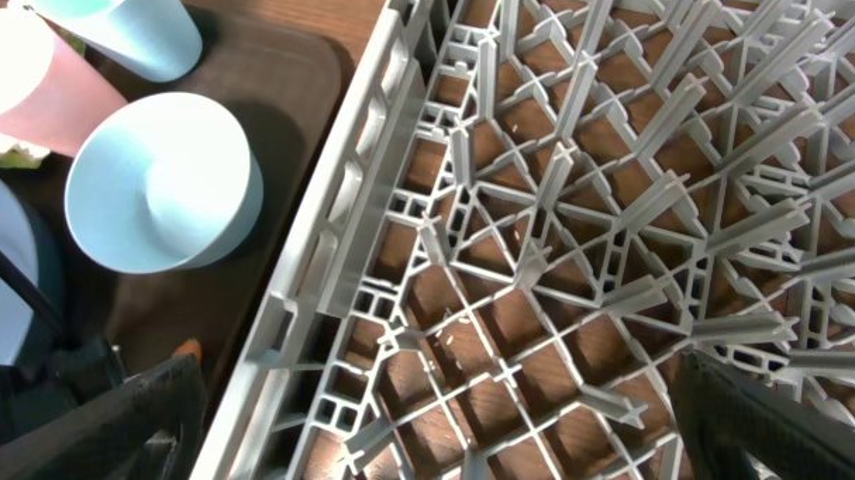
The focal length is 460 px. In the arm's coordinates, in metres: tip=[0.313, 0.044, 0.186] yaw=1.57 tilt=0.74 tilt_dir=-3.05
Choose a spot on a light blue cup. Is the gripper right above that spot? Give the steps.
Light blue cup: at (165, 183)
Where the gripper would land: (467, 379)
Offset right in the picture ~ -0.216 m
Offset up in the picture ~ 0.130 m
Picture right, in the arm's axes = (cos(yaw), sin(yaw)) = (cos(1.57), sin(1.57)) = (0.001, 1.000)
Picture up, in the arm's axes = (-sin(yaw), cos(yaw)) = (-1.000, 0.001)
Move = offset right * picture right + offset up * picture up = -0.216 * (0.001, 1.000) + 0.130 * (-1.000, 0.001) = (-0.130, -0.216) m
Target = tip + move = (0.313, 0.044) + (-0.130, -0.216) = (0.183, -0.172) m
Length of the move = sqrt((-0.130)**2 + (-0.216)**2) = 0.252 m
Lined up (within 0.02 m)? 0.252 >= 0.02, so no
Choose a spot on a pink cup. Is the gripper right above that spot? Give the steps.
Pink cup: at (55, 99)
Where the gripper would land: (467, 379)
Offset right in the picture ~ -0.247 m
Offset up in the picture ~ 0.159 m
Picture right, in the arm's axes = (cos(yaw), sin(yaw)) = (cos(1.57), sin(1.57)) = (0.001, 1.000)
Picture up, in the arm's axes = (-sin(yaw), cos(yaw)) = (-1.000, 0.001)
Move = offset right * picture right + offset up * picture up = -0.247 * (0.001, 1.000) + 0.159 * (-1.000, 0.001) = (-0.159, -0.247) m
Target = tip + move = (0.313, 0.044) + (-0.159, -0.247) = (0.154, -0.203) m
Length of the move = sqrt((-0.159)**2 + (-0.247)**2) = 0.294 m
Lined up (within 0.02 m)? 0.294 >= 0.02, so no
